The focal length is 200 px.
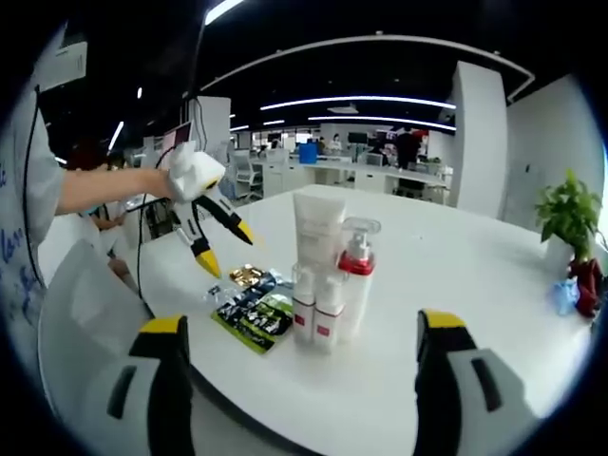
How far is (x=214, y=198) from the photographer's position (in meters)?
0.311

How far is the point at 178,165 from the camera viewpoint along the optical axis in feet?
0.726

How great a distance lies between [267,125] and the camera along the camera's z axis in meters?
5.299

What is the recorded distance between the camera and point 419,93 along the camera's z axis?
307.1 centimetres

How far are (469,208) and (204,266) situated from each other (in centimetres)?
288.6

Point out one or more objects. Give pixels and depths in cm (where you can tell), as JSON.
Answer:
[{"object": "upright tube", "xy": [317, 228], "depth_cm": 20.4}, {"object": "potted plant", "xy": [568, 219]}]

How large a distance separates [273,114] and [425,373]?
6.106 metres

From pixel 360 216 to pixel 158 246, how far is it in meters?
0.689

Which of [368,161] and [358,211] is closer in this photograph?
[358,211]

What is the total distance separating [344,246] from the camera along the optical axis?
0.665 feet

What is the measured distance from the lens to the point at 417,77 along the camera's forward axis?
2.435 m

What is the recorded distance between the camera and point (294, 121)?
5.191 metres

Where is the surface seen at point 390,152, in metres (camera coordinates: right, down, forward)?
(1.944, -1.634, 3.859)

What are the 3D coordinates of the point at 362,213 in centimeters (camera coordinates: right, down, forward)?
(23.1, -5.2, 74.1)

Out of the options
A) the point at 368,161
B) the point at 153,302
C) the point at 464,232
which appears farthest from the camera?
the point at 368,161

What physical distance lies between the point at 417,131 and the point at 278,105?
3.841m

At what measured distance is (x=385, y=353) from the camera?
0.674 ft

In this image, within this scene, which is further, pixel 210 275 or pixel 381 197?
pixel 381 197
